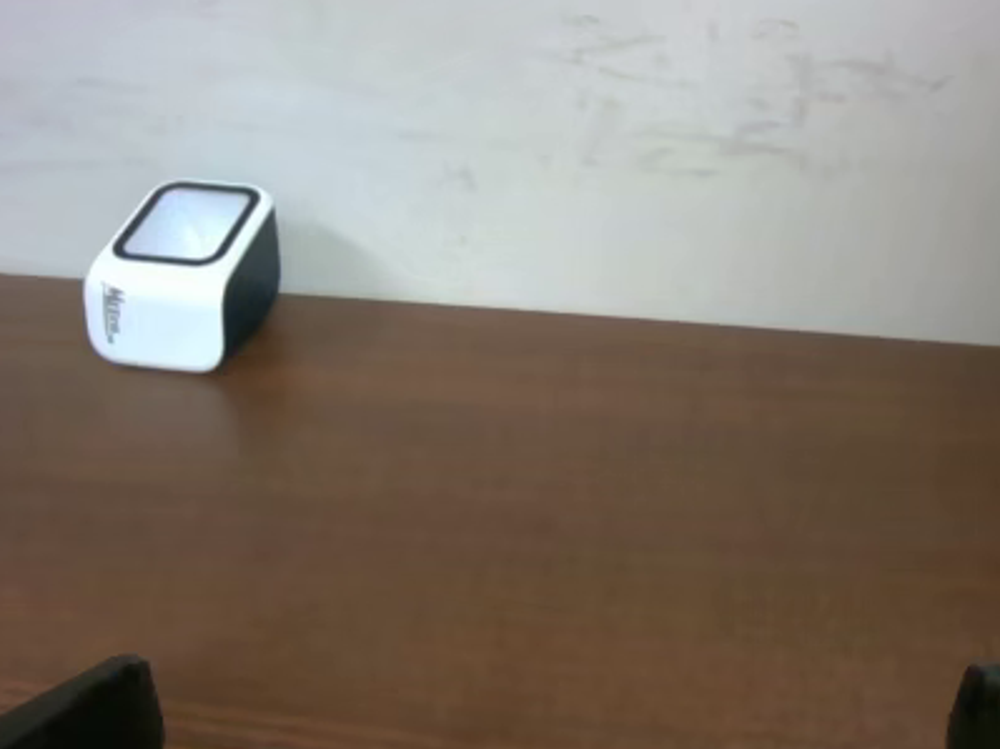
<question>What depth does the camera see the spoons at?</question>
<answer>I can't find the spoons in this picture.</answer>
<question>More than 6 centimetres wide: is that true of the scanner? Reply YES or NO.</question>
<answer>YES</answer>
